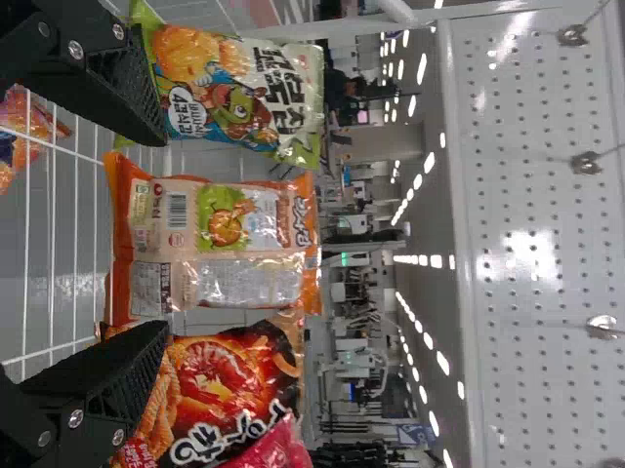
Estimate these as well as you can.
Q1. Taking depth into account, what's the distance between the spot at pixel [587, 15] and the orange bag @ [210, 224]? Give it in m. Answer in JSON.
A1. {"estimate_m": 0.461}

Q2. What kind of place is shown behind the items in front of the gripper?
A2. It is a large indoor room with rows of bright ceiling lights and a lot of equipment.

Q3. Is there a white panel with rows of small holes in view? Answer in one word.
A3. Yes

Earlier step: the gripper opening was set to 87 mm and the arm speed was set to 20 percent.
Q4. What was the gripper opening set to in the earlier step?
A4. The gripper opening was set to 87 mm.

Q5. what depth is the orange bag @ [210, 224] at
Give it in m. Answer in JSON.
A5. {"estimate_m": 0.375}

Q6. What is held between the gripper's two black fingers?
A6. Nothing, they are open

